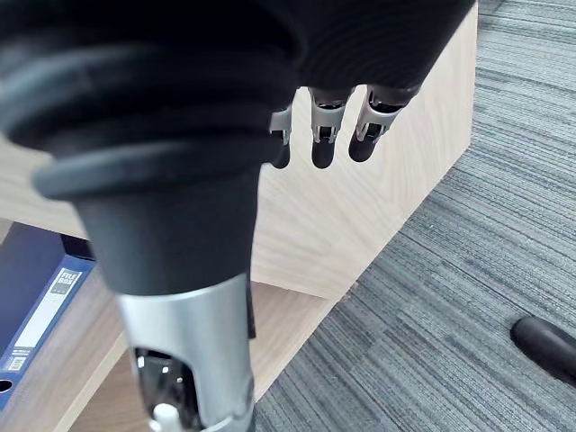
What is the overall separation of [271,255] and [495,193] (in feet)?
1.664

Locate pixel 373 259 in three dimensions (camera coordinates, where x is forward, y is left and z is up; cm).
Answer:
(62.8, -21.6, -7.8)

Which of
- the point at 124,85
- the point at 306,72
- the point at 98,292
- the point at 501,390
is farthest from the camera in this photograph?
the point at 501,390

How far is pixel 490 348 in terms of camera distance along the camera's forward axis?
1.567 feet

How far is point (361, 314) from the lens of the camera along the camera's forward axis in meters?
0.605

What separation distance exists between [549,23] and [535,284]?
1.903 feet

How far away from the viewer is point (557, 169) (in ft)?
1.634

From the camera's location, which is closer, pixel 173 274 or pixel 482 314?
pixel 173 274

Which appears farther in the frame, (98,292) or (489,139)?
(489,139)

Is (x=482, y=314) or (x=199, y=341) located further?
(x=482, y=314)

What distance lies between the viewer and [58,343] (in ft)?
1.120

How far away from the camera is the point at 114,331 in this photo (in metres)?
0.293

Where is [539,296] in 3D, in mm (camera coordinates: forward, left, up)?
(464, -452, -123)

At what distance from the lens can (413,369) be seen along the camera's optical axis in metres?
0.526

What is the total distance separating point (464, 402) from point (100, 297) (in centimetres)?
60.7

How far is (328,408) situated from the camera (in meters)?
0.577

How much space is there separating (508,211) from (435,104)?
30.8 cm

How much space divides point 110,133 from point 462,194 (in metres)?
0.675

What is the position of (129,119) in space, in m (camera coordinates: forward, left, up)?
(0.040, 0.022, 0.016)

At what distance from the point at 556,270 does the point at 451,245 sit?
0.541ft

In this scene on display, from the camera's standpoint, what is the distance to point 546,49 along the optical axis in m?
0.556

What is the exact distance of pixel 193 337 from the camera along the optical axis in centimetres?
5.3

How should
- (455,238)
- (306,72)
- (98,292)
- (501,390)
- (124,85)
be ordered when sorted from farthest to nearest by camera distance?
(455,238), (501,390), (98,292), (306,72), (124,85)
